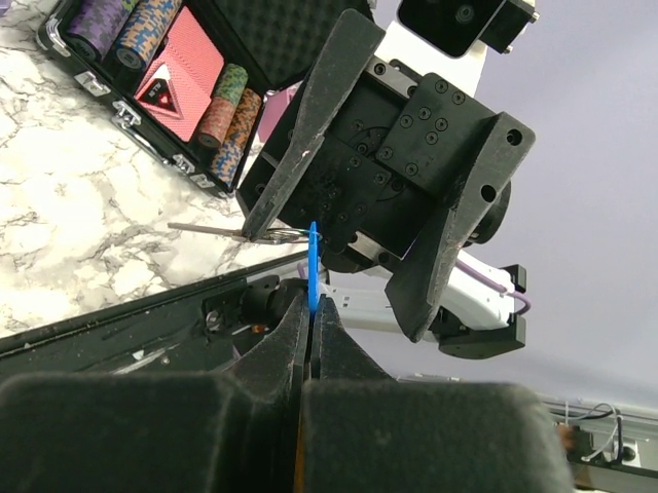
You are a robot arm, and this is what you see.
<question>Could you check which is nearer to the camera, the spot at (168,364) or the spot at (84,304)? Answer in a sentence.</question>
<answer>When the spot at (168,364) and the spot at (84,304) are compared by distance to the camera, the closer is the spot at (84,304).</answer>
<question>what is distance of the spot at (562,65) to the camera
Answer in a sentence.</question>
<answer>The camera sees the spot at (562,65) at a depth of 0.669 m.</answer>
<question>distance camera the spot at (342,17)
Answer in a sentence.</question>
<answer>The depth at the spot at (342,17) is 0.174 m.</answer>
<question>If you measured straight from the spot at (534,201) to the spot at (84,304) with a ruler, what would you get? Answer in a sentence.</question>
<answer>The vector from the spot at (534,201) to the spot at (84,304) has a length of 0.720 m.</answer>
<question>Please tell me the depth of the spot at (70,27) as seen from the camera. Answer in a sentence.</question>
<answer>From the viewpoint of this photo, the spot at (70,27) is 0.397 m away.</answer>
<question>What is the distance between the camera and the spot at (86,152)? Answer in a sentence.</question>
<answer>In camera coordinates, the spot at (86,152) has a depth of 0.451 m.</answer>
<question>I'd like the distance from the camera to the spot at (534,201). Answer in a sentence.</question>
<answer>The picture puts the spot at (534,201) at a depth of 0.728 m.</answer>
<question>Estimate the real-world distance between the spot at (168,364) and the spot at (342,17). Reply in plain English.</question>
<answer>Straight-line distance, the spot at (168,364) to the spot at (342,17): 0.518 m.</answer>
